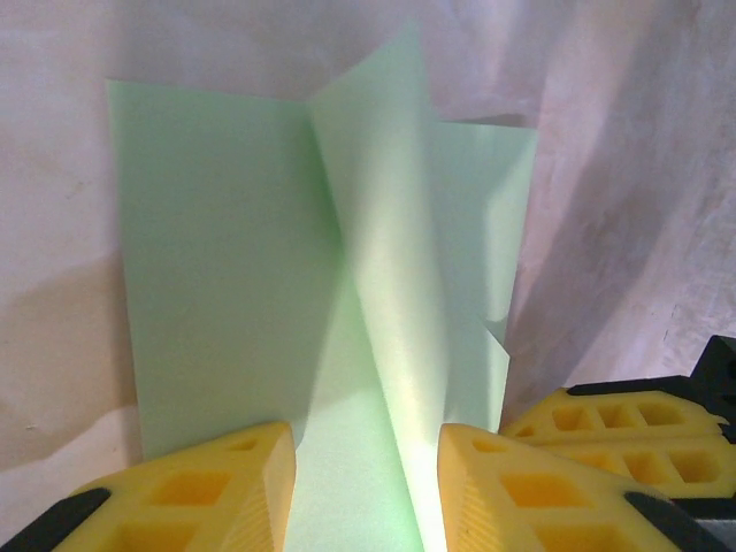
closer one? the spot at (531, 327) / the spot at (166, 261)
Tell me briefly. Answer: The closer one is the spot at (166, 261).
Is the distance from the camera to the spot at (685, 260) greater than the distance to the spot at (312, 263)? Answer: Yes.
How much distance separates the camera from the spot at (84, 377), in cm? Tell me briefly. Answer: It's about 6.7cm away.
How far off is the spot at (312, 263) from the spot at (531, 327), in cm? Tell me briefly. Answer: Looks like 9.0cm.
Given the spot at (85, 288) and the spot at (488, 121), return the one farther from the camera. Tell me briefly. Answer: My answer is the spot at (488, 121).
